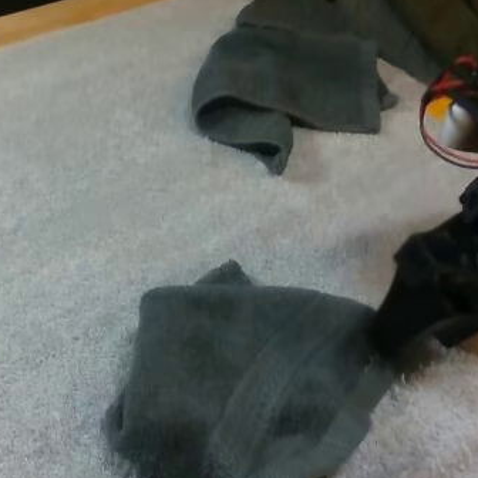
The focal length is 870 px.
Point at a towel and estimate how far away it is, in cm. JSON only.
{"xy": [256, 383], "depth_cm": 44.1}
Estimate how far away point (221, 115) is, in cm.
59.3
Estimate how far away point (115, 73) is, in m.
0.613
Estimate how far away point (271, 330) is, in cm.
46.2
